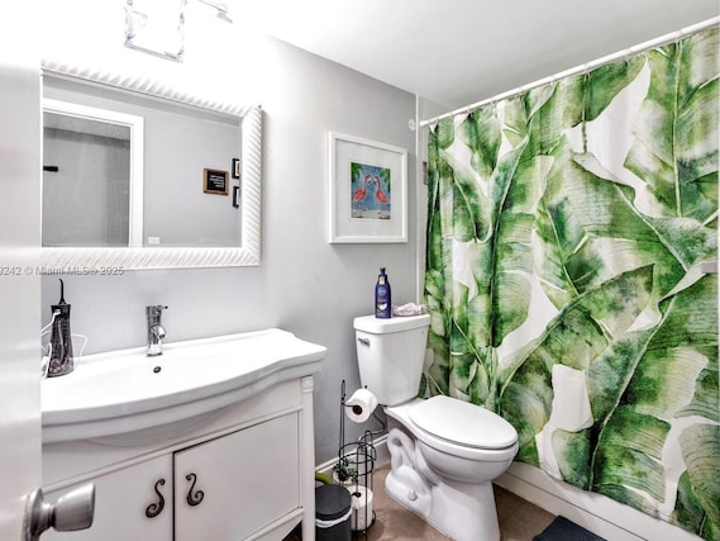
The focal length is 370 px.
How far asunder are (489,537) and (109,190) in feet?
6.32

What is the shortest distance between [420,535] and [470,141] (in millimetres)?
1878

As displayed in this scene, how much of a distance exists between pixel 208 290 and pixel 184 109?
0.70m

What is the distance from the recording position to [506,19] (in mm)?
1519

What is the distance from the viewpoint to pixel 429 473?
5.45 ft

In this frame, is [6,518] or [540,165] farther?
[540,165]

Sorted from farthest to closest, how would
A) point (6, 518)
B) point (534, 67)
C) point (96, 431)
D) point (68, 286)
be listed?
point (534, 67) → point (68, 286) → point (96, 431) → point (6, 518)

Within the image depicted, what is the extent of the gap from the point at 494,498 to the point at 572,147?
157 centimetres

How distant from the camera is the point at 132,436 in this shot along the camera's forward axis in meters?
0.94

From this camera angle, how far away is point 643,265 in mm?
1355

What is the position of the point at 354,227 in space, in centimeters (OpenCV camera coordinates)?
(-2, -22, 193)

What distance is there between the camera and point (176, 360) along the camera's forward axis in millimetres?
1304

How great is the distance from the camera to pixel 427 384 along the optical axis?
2171 mm

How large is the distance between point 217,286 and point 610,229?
1.57m

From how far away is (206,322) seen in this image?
4.89 ft

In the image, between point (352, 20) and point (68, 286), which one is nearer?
point (68, 286)

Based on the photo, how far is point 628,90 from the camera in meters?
1.39

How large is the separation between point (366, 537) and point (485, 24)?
2.20m

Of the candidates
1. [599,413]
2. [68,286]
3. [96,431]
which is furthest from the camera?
[599,413]

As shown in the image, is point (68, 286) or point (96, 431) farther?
point (68, 286)

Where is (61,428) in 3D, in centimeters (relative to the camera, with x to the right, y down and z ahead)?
(-68, 36, 86)

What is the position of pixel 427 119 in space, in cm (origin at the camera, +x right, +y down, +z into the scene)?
(41, -92, 224)

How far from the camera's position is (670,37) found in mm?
1278
